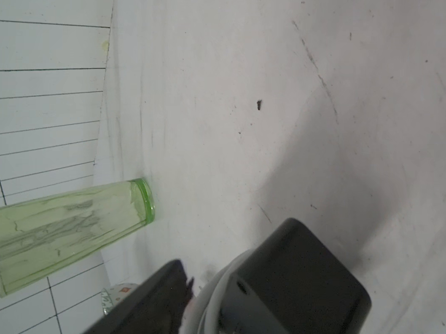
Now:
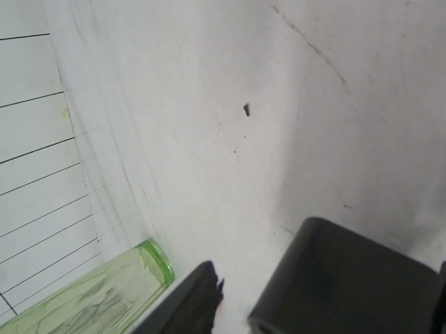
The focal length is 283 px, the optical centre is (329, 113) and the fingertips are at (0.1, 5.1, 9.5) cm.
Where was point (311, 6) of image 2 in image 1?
[327, 50]
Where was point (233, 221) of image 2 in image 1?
[220, 187]
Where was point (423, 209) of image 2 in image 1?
[370, 240]
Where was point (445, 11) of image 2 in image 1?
[413, 93]
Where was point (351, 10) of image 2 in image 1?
[354, 65]
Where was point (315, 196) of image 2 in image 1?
[291, 190]
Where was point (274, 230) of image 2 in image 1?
[251, 206]
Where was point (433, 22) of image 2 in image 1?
[405, 97]
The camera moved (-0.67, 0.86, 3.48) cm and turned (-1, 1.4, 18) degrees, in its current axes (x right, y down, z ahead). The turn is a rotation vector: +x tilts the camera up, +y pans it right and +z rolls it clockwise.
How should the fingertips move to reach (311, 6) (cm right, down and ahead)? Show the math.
In image 1: (327, 50)
Lens distortion: small
With the camera's turn undone = (327, 50) rotated by (1, -1.4, -18) degrees = (300, 50)
Shift in y = 50 − 6 = 44 px
Pixels from centre = 50 − 113 = -63 px
Depth = (focal length × move down − pixels from centre × move ahead) ÷ shift = (283 × 0.86 − (-63) × 3.48) ÷ 44 = (243.38 − (-219.24)) ÷ 44 = 462.62 ÷ 44 = 10.5 cm
Right of the camera ≈ -0.7 cm
Down from the camera ≈ -3.7 cm
From the fingertips = (right, down, depth) − fingertips = (-0.7, -3.7, 10.5) − (0.1, 5.1, 9.5) = (-0.8, -8.8, 1.0) cm
Is that point where the fingertips would close? no
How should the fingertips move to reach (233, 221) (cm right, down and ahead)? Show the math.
In image 1: (220, 187)
Lens distortion: small
With the camera's turn undone = (220, 187) rotated by (1, -1.4, -18) degrees = (240, 214)
Shift in x = 240 − 233 = 7 px, too small to triangulate
Depth by eye ≈ 21.0 cm
Right of the camera ≈ -7.1 cm
Down from the camera ≈ 7.5 cm
From the fingertips = (right, down, depth) − fingertips = (-7.1, 7.5, 21.0) − (0.1, 5.1, 9.5) = (-7.2, 2.4, 11.5) cm
Is that point where the fingertips would close? no
